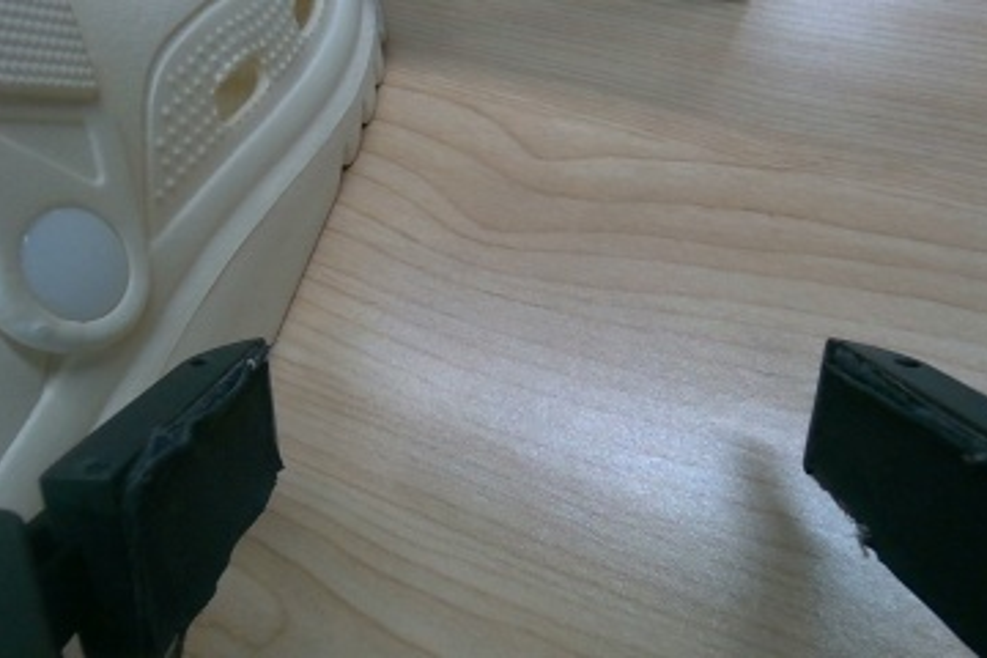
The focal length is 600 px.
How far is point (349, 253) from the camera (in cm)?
15.5
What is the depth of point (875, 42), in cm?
16.3
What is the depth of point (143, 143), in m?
0.108
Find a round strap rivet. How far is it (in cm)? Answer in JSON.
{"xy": [72, 264], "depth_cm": 9.4}
